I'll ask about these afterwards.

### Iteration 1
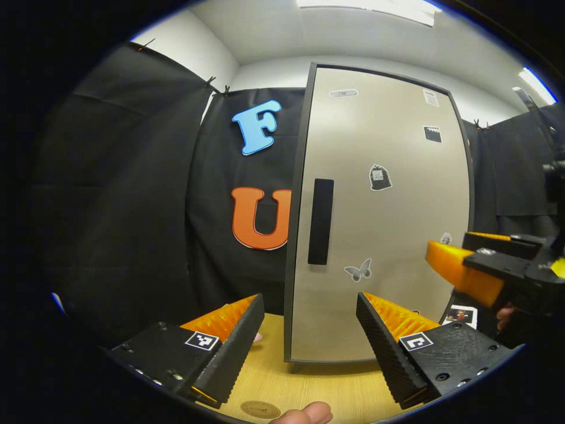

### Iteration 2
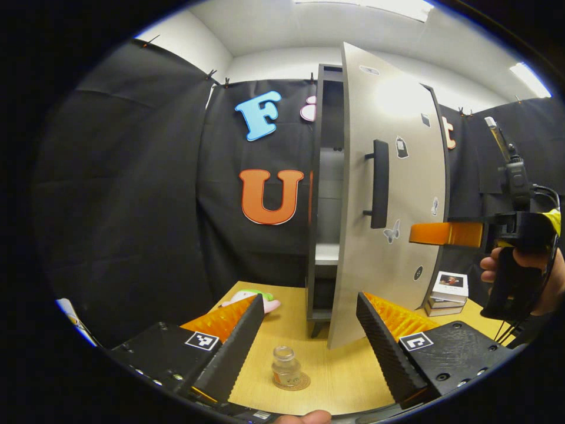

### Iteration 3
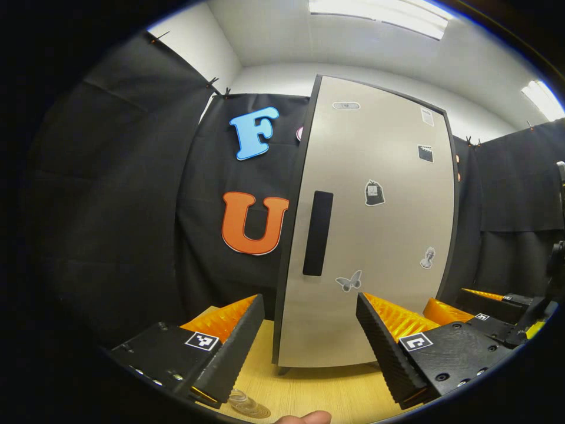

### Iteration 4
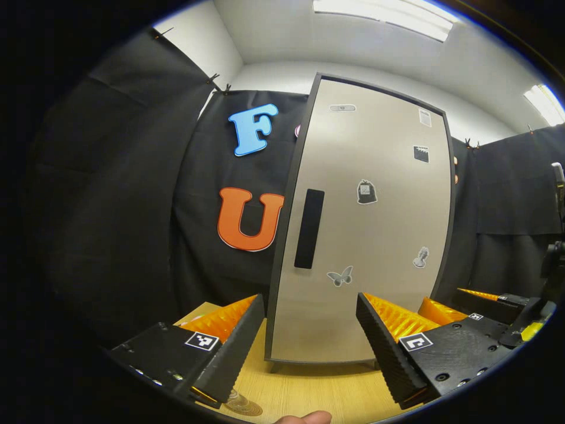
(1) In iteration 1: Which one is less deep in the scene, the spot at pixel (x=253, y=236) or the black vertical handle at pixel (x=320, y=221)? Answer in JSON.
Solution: {"result": "black vertical handle at pixel (x=320, y=221)"}
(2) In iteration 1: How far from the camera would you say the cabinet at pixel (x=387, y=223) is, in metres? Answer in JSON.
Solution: {"result_m": 0.285}
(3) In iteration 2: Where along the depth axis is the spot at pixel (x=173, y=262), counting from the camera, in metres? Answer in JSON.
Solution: {"result_m": 0.781}
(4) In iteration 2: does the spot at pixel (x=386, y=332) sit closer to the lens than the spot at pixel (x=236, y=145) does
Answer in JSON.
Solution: {"result": true}
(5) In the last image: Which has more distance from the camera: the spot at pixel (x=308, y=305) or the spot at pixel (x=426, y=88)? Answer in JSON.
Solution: {"result": "spot at pixel (x=426, y=88)"}
